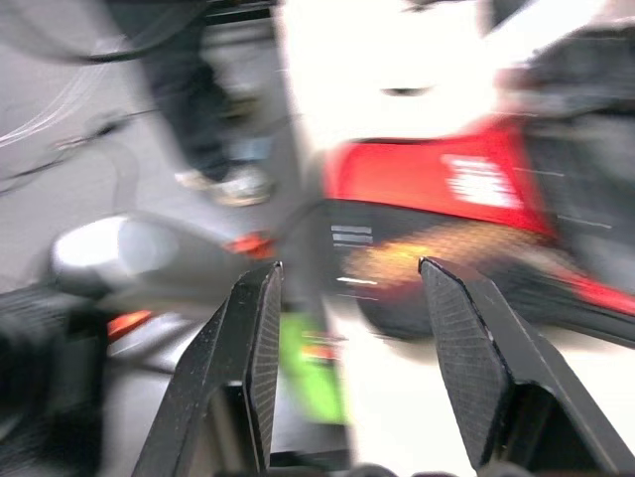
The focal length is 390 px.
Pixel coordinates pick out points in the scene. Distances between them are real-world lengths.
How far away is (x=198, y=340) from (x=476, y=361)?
0.168ft

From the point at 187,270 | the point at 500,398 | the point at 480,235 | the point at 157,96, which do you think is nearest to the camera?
the point at 500,398

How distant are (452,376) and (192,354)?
0.054 meters

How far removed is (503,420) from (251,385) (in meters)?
0.042

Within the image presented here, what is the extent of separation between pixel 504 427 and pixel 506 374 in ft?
0.036

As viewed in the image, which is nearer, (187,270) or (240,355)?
(240,355)

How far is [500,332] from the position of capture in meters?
0.068

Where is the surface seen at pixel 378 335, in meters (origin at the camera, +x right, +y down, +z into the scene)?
(0.032, 0.047, 0.189)

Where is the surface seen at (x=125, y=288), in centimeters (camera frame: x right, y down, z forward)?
(-17.4, 4.6, 36.3)

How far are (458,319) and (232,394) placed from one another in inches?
1.86

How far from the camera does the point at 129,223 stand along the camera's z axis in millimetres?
369

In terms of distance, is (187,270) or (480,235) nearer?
(480,235)

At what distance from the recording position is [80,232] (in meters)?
0.371

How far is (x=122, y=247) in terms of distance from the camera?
35.5 centimetres

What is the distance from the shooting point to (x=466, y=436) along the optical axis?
0.246 feet

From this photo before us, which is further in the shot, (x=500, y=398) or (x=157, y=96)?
(x=157, y=96)

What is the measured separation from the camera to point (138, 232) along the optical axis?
369 mm

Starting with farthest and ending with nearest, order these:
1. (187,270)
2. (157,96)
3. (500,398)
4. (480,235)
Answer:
(157,96), (187,270), (480,235), (500,398)

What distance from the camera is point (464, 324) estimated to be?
7.7 centimetres

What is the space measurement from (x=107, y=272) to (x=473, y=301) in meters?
0.352

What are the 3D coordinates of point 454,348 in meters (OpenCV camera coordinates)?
(0.030, 0.023, 0.083)

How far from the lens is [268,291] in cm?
8.3

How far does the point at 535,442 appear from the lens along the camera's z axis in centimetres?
6.3
